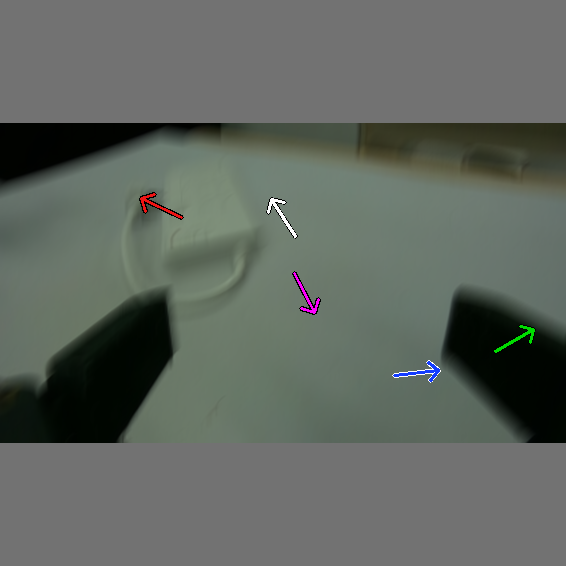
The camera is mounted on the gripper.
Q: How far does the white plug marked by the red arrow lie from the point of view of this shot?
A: The white plug marked by the red arrow lies at roughly 33.0 centimetres from the camera.
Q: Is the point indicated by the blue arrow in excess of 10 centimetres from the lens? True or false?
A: true
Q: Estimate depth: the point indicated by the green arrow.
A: From the viewpoint of this photo, the point indicated by the green arrow is 6.9 centimetres away.
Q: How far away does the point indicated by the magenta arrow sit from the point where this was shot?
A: In this image, the depth of the point indicated by the magenta arrow is roughly 21.4 centimetres.
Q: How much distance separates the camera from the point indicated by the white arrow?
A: The point indicated by the white arrow sits 35.8 centimetres from the camera.
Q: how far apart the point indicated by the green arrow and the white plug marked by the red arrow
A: Measured point to point, the point indicated by the green arrow and the white plug marked by the red arrow are 36.0 centimetres apart.
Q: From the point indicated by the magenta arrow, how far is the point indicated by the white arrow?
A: The point indicated by the magenta arrow and the point indicated by the white arrow sit about 19.4 centimetres from each other.
